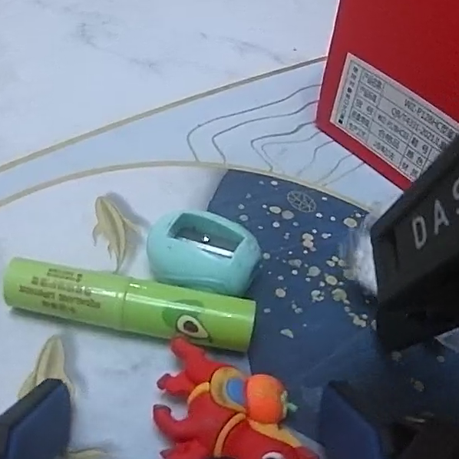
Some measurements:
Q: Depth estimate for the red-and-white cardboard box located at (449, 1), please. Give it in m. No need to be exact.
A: 0.18 m
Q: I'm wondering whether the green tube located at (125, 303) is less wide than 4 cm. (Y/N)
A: Y
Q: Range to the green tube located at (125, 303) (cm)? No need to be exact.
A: 17 cm
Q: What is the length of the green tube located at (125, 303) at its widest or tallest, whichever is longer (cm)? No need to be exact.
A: 8 cm
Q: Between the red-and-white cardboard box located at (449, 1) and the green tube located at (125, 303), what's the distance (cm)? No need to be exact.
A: 16 cm
